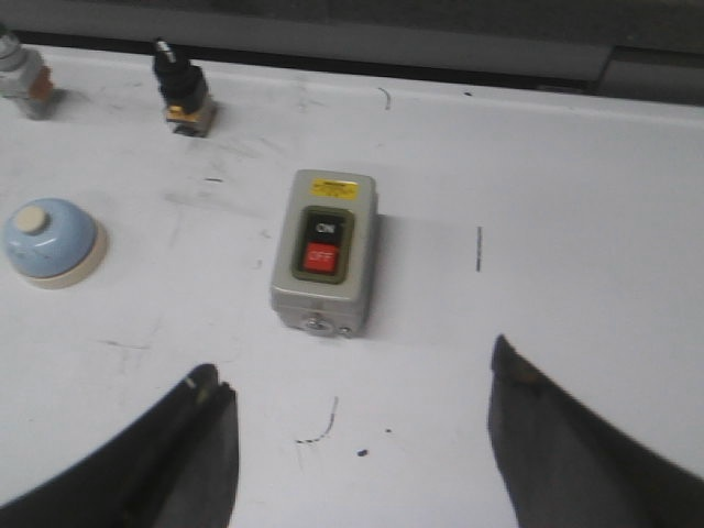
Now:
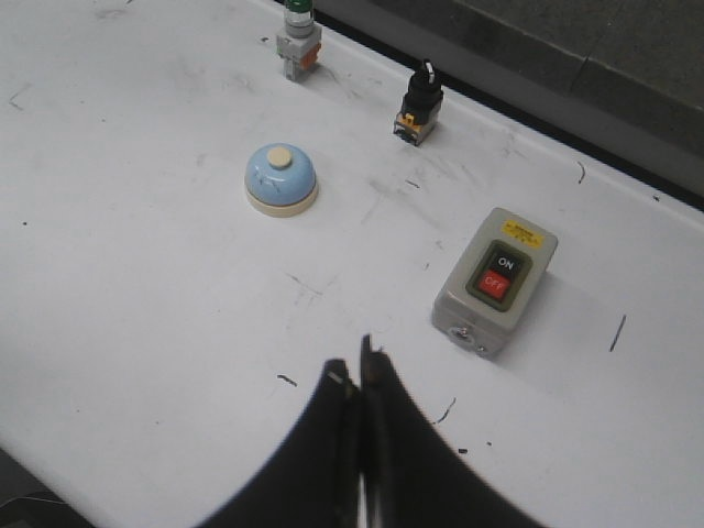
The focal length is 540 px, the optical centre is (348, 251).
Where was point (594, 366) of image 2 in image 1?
[466, 293]
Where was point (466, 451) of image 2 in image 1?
[367, 451]
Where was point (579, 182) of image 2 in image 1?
[386, 108]
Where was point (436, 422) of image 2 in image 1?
[324, 435]
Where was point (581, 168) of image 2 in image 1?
[384, 93]
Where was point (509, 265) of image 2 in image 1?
[330, 229]
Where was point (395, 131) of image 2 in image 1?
[174, 130]
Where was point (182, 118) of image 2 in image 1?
out of view
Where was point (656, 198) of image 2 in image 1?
[468, 94]
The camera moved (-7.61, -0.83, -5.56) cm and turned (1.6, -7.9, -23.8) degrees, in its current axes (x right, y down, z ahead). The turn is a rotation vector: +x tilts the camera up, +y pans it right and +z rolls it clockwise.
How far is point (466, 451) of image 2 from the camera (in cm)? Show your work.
Match in image 1: (367, 451)
Lens distortion: small
Without the rotation = (367, 451) rotated by (-1.6, 7.9, 23.8) degrees = (353, 475)
Shift in x = 353 − 466 = -113 px
Pixels from centre = 353 − 348 = 5 px
Depth = (focal length × move right − pixels from centre × move ahead) / shift = (540 × (-7.61) − 5 × (-5.56)) / (-113) = (-4109.4 − (-27.8)) / (-113) = -4081.6 / (-113) = 36.1 cm
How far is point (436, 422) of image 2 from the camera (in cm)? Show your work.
Match in image 1: (324, 435)
Lens distortion: small
Without the rotation = (324, 435) rotated by (-1.6, 7.9, 23.8) degrees = (321, 440)
Shift in x = 321 − 436 = -115 px
Pixels from centre = 321 − 348 = -27 px
Depth = (focal length × move right − pixels from centre × move ahead) / shift = (540 × (-7.61) − (-27) × (-5.56)) / (-115) = (-4109.4 − 150.12) / (-115) = -4259.52 / (-115) = 37.0 cm
